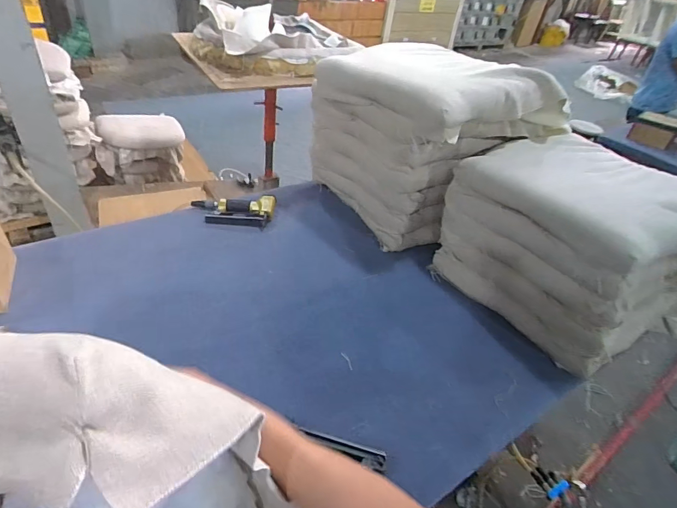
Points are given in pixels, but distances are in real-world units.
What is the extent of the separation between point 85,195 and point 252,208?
1.245 meters

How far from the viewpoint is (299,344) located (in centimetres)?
87.8

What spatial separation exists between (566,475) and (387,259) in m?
1.022

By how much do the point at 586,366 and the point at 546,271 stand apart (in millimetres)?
218

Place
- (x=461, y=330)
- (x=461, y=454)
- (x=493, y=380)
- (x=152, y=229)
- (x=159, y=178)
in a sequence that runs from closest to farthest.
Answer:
(x=461, y=454) < (x=493, y=380) < (x=461, y=330) < (x=152, y=229) < (x=159, y=178)

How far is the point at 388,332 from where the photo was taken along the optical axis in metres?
0.967

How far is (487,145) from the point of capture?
44.23 inches

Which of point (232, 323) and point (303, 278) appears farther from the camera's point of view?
point (303, 278)

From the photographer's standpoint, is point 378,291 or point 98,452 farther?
point 378,291

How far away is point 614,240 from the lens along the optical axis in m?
0.719

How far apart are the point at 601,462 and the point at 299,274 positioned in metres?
1.317

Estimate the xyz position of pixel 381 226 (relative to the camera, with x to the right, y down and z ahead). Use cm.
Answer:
(12.4, -8.0, 120.3)

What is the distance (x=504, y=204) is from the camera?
0.960 meters

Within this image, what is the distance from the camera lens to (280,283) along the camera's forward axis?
3.287ft

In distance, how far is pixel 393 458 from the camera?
2.453 feet

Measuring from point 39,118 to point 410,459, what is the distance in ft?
4.840

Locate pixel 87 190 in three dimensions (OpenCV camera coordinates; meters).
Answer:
(-1.236, -0.313, 2.003)

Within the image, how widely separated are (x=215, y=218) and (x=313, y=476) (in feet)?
3.022

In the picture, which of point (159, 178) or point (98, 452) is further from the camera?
point (159, 178)

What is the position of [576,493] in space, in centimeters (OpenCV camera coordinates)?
(79.4, 79.8, 140.0)

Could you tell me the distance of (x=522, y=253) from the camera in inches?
37.73

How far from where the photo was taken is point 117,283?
3.200 ft

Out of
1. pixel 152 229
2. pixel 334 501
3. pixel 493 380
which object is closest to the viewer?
pixel 334 501
